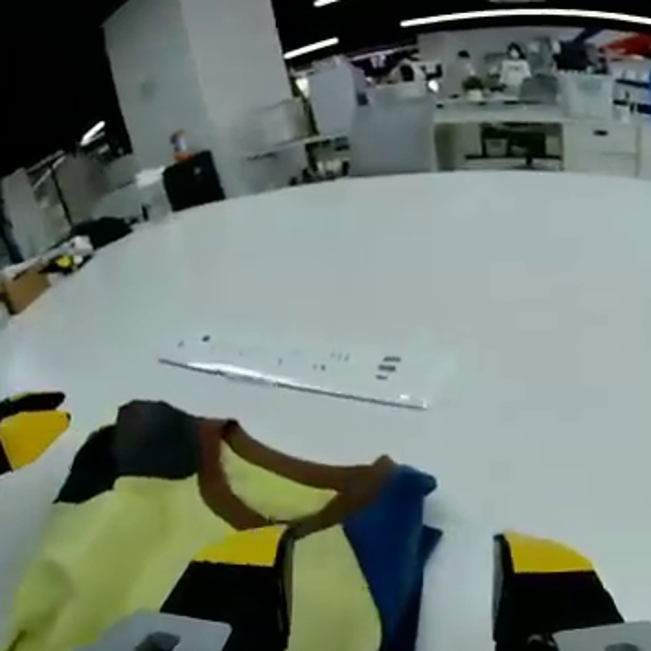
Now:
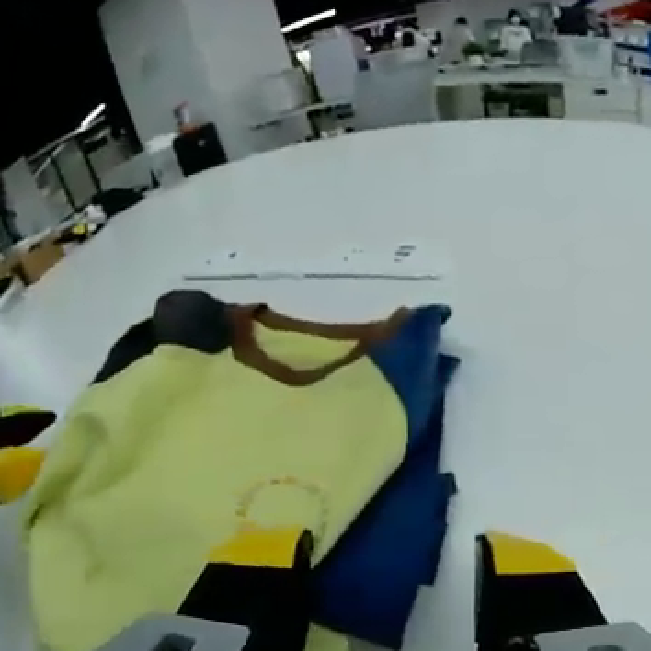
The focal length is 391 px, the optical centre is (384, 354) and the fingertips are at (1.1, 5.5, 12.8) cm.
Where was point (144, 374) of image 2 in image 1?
[105, 515]
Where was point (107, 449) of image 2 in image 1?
[75, 601]
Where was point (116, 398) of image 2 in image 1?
[78, 543]
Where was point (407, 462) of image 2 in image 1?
out of view
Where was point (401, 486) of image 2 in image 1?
out of view
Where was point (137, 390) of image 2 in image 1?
[98, 535]
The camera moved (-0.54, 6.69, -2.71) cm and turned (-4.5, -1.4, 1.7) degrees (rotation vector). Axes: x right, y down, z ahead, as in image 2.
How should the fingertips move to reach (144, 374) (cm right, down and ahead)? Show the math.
Same point in image 1: (105, 515)
Lens distortion: too large to triangulate
Depth ≈ 19.8 cm
Right of the camera ≈ -14.1 cm
Down from the camera ≈ 1.1 cm
Offset = (right, down, depth) - fingertips = (-14.1, 1.1, 19.8) - (1.1, 5.5, 12.8) = (-15.2, -4.4, 7.0) cm
Would closing now pinch that exact spot? no
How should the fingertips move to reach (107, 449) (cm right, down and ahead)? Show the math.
Same point in image 1: (75, 601)
Lens distortion: too large to triangulate
Depth ≈ 16.5 cm
Right of the camera ≈ -14.7 cm
Down from the camera ≈ 5.0 cm
Offset = (right, down, depth) - fingertips = (-14.7, 5.0, 16.5) - (1.1, 5.5, 12.8) = (-15.8, -0.5, 3.7) cm
Would closing now pinch that exact spot? no
